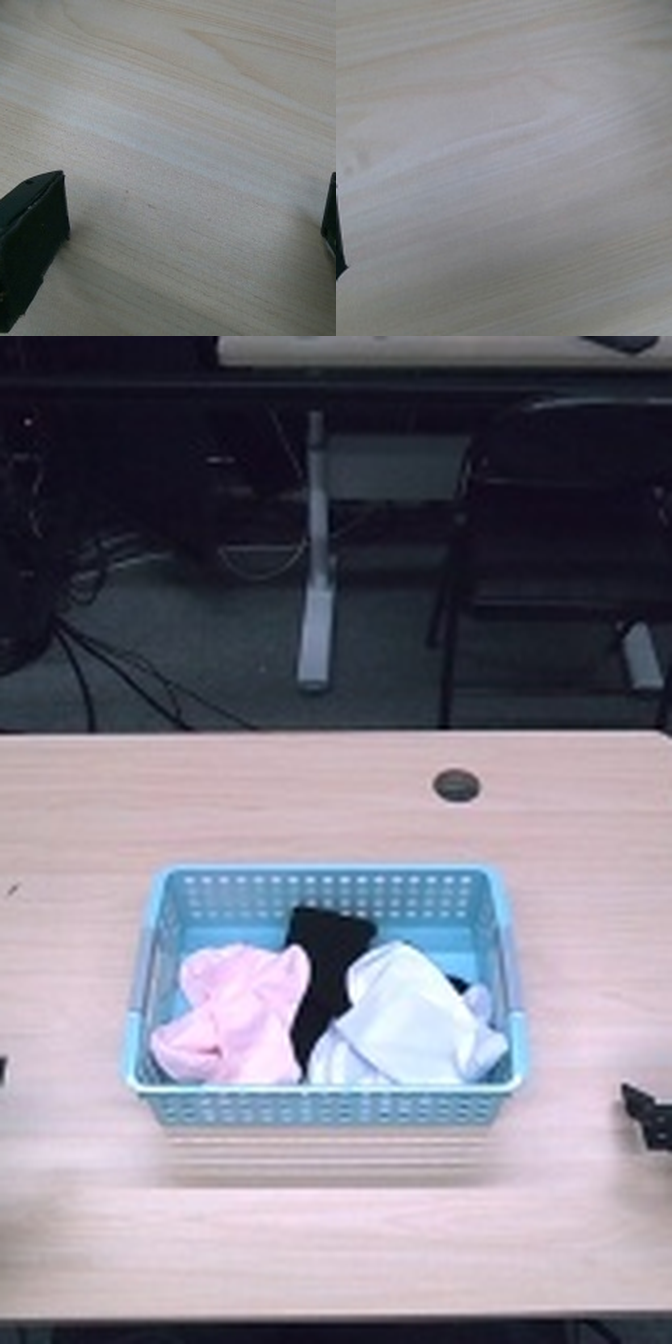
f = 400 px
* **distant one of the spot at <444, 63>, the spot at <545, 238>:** the spot at <444, 63>
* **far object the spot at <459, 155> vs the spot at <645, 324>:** the spot at <459, 155>
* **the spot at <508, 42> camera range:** 22 centimetres
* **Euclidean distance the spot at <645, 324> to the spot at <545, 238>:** 5 centimetres
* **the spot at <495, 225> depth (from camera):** 18 centimetres
